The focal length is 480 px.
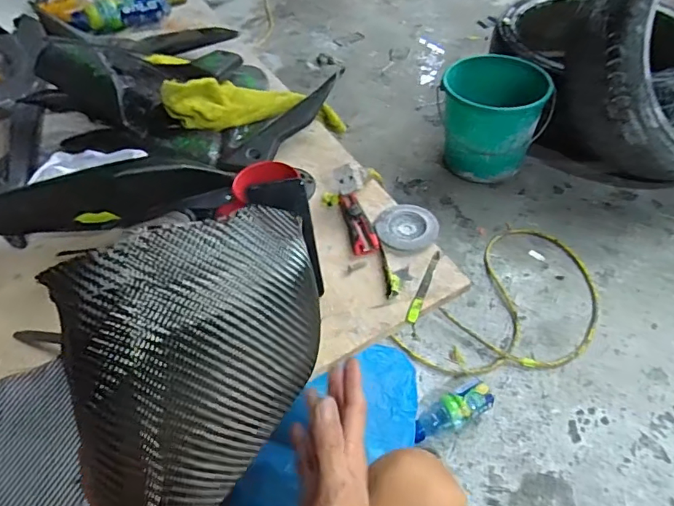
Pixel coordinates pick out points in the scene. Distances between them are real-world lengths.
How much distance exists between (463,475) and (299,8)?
79.06 inches

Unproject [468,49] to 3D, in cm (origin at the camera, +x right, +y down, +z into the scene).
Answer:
(51.7, -79.8, 185.0)

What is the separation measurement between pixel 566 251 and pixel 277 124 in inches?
30.05

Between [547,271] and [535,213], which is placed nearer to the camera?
[547,271]

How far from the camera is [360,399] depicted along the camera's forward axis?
38.3 centimetres

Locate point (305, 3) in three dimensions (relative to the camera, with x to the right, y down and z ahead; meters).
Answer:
(-0.135, -1.116, 2.168)

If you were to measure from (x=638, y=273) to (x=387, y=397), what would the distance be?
680mm

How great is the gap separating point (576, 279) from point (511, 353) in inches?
10.60

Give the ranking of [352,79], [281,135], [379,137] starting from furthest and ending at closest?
[352,79], [379,137], [281,135]

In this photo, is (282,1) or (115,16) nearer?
(115,16)

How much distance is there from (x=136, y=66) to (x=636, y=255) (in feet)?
3.727

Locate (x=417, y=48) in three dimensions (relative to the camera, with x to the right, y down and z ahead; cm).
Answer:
(31.6, -79.1, 184.4)

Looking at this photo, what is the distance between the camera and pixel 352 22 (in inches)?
80.91

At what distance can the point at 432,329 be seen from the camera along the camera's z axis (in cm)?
104.5

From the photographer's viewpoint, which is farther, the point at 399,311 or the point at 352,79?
the point at 352,79

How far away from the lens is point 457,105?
123.8 cm

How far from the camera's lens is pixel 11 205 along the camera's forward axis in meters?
0.710

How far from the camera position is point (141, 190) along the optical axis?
0.675m

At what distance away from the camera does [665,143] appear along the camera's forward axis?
3.405ft

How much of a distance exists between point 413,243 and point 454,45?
1.455m

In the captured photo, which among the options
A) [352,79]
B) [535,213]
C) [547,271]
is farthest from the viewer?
[352,79]

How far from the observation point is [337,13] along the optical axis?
7.023ft

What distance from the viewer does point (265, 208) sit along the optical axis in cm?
35.1
